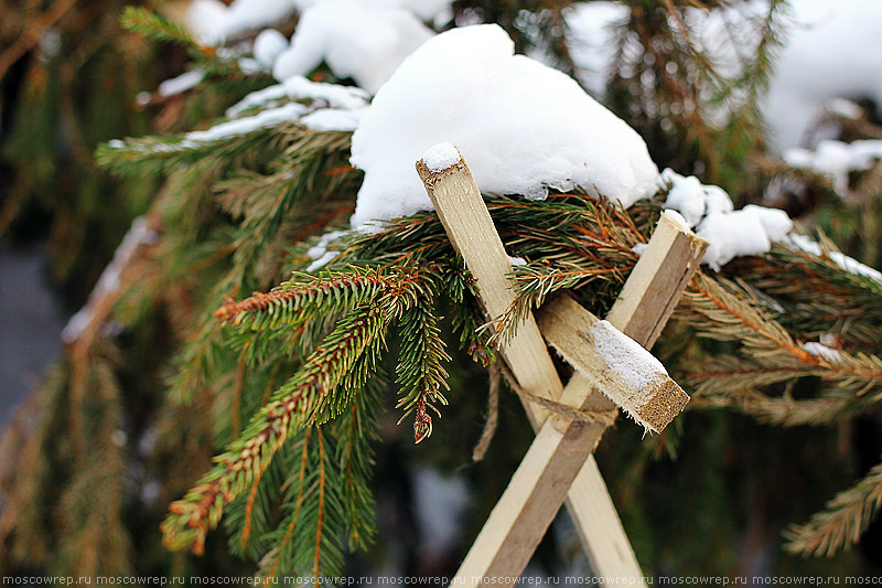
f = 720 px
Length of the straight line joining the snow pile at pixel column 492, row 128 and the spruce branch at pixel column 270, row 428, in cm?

Roughly 22.6 cm.

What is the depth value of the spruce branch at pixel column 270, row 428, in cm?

The depth is 32.1 cm.

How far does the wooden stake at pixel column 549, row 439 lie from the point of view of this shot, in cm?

Around 43.2 cm.

